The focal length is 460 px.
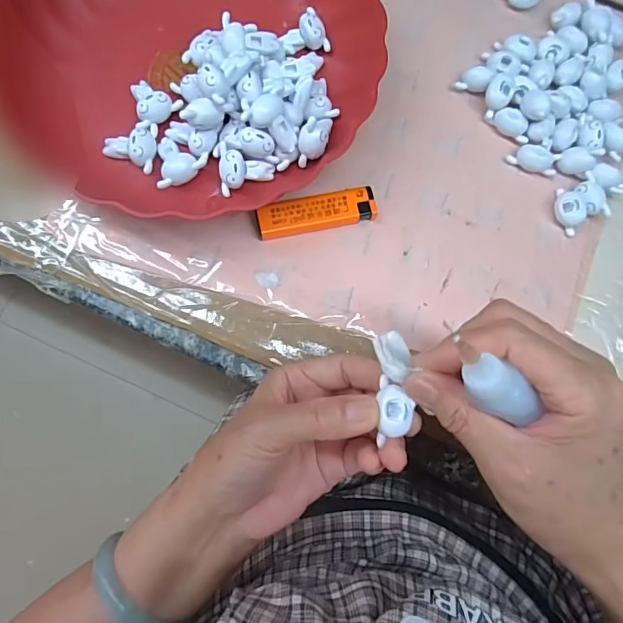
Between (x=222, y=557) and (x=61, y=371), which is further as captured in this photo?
(x=61, y=371)

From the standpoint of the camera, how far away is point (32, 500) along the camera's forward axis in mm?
1028

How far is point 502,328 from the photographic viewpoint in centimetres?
19.3

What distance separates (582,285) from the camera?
31.9 cm

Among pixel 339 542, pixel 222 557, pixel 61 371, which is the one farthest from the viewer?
pixel 61 371

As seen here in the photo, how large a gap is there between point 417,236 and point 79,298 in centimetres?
23.0

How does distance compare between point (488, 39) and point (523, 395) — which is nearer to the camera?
point (523, 395)

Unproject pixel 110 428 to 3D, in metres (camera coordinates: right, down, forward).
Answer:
(-0.481, 0.280, 1.102)

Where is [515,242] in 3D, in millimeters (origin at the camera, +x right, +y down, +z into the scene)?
(143, -49, 322)

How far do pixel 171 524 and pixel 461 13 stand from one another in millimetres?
409

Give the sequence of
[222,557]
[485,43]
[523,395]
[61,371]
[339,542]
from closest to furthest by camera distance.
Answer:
[523,395] → [222,557] → [339,542] → [485,43] → [61,371]

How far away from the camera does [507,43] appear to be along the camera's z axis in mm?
342

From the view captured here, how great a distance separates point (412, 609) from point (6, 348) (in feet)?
3.565

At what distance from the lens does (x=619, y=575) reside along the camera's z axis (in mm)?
200

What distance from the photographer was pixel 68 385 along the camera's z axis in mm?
1068

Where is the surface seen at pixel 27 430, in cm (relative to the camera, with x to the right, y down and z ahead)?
(-64.0, 26.9, 103.5)

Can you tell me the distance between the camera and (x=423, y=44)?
351 mm

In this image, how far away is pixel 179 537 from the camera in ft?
0.774

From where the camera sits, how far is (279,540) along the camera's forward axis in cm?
32.3

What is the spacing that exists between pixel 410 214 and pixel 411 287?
0.052 m

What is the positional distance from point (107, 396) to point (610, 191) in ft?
3.422

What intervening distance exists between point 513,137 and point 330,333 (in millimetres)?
197

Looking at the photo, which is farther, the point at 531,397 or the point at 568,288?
the point at 568,288
